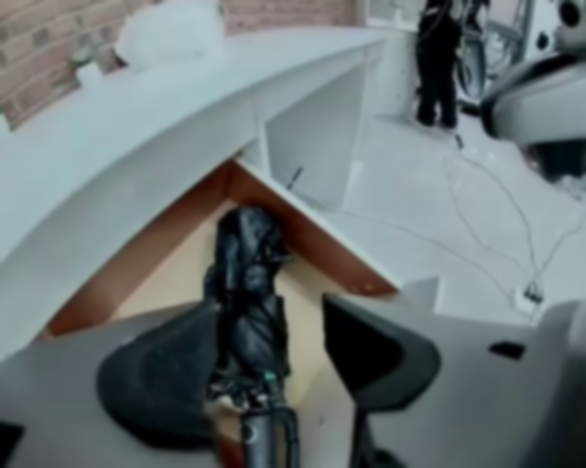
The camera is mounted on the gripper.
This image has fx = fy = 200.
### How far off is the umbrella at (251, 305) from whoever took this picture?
About 205mm.

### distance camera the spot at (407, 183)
About 1129mm.

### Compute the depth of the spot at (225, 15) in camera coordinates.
About 468mm.

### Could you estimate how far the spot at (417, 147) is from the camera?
About 1332mm.

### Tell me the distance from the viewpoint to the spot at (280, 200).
About 243mm.

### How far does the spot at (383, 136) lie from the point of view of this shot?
About 1381mm.

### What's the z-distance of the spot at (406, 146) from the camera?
About 1336mm.

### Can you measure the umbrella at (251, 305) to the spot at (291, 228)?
About 114mm.

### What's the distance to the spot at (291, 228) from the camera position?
About 277mm.

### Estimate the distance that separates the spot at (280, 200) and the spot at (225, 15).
About 842mm.

